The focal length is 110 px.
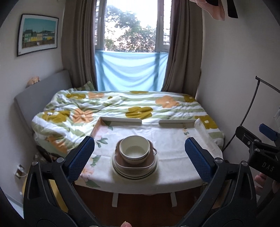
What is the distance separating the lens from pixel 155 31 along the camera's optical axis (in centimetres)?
151.2

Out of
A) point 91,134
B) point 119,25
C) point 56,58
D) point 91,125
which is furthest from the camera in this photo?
point 119,25

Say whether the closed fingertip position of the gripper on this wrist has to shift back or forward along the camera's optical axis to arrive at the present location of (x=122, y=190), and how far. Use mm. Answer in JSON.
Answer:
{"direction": "forward", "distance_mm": 198}

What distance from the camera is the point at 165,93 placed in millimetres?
1558

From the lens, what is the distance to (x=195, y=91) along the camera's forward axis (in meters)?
1.64

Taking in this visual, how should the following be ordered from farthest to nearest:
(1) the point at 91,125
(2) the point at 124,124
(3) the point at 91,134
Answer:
(1) the point at 91,125 > (2) the point at 124,124 > (3) the point at 91,134

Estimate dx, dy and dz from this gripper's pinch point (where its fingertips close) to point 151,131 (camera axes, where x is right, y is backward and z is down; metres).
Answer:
(0.069, -0.499, 0.107)

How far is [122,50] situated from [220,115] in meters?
1.74

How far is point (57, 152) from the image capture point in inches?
27.14

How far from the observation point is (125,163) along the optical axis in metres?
0.35

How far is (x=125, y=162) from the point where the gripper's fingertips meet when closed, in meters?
0.28

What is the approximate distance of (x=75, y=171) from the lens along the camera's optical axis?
6.3cm

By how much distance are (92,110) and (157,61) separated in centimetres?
126.3

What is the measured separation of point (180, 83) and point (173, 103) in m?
0.53

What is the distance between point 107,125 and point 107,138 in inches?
4.72

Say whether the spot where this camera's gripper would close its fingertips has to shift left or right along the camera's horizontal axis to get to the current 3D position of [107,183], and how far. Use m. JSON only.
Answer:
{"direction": "left", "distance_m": 0.129}

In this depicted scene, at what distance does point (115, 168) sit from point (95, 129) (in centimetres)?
29.6

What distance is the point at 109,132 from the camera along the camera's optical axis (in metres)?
0.59

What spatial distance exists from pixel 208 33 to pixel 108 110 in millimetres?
1807

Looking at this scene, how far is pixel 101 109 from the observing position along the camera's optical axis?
115.0cm

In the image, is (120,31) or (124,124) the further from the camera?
(120,31)

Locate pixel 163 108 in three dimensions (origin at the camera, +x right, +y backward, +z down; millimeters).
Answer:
(275, -1238, 7)

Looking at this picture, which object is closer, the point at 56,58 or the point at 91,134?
the point at 91,134

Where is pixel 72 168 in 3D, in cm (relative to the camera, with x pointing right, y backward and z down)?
(-5.1, -6.0, 4.6)

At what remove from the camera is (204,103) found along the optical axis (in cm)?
136.7

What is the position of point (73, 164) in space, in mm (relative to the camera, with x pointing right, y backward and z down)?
(-51, -62, 44)
